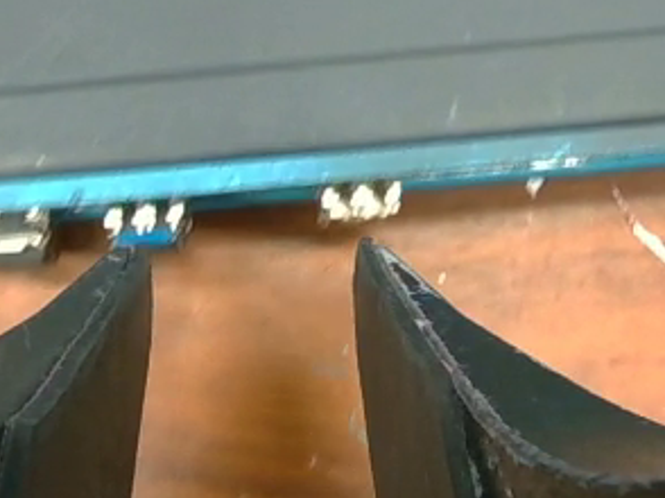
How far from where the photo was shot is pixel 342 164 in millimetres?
156

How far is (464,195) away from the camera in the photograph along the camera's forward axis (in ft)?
0.650

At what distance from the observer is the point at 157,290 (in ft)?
0.635

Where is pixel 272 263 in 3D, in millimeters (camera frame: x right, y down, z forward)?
(-13, 3, 195)

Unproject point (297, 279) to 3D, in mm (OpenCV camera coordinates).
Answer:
(-8, 6, 195)

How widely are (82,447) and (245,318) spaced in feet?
0.323

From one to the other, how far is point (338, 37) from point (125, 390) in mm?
71

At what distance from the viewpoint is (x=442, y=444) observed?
8.5 cm

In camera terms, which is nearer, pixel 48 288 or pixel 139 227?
pixel 139 227

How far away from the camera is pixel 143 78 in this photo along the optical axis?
0.154m

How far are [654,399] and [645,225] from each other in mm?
37

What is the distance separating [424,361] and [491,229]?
105 millimetres

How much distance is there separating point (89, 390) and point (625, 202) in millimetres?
138

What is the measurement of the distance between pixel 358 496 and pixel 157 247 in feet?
0.222

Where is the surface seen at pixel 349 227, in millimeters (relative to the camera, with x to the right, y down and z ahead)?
(3, -5, 196)

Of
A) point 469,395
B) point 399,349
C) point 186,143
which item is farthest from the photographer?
point 186,143

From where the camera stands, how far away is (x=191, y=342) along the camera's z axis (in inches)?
7.60

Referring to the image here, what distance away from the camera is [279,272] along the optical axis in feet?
0.640

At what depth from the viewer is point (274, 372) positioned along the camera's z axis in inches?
7.61

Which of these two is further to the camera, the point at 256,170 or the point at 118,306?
the point at 256,170

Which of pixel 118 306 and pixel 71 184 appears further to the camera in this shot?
pixel 71 184

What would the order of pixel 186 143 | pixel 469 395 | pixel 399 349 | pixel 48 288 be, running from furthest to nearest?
pixel 48 288
pixel 186 143
pixel 399 349
pixel 469 395

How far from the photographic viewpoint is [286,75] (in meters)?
0.155
